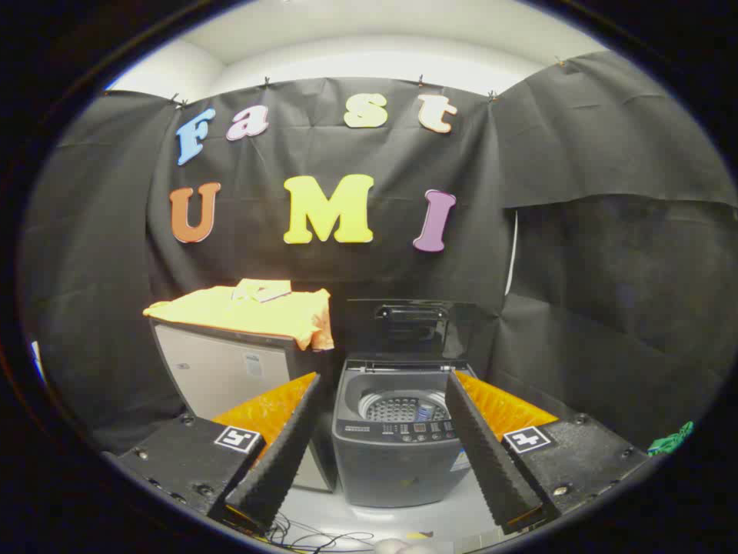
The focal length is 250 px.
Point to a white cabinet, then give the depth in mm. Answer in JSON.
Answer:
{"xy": [217, 369], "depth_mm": 394}

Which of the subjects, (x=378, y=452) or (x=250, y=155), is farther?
(x=250, y=155)

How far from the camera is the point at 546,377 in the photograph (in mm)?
658

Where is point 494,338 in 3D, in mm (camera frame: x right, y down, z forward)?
(538, 308, 940)

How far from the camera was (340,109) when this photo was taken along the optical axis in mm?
832

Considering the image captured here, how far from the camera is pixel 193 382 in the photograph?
0.399 meters

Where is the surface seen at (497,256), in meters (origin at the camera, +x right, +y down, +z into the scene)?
(0.528, -0.099, 0.921)

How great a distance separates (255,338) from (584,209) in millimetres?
924

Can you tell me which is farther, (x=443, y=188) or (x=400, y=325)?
(x=443, y=188)

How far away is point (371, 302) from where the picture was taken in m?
0.637

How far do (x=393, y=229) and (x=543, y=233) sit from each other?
23.31 inches

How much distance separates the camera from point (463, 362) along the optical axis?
64.4 cm

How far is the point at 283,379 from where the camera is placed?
1.290 feet

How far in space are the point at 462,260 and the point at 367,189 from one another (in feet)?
1.700

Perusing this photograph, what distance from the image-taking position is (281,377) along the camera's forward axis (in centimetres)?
39.2

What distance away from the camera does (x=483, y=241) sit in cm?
94.6

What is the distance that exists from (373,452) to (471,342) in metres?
0.441

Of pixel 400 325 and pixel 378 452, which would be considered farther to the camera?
pixel 400 325
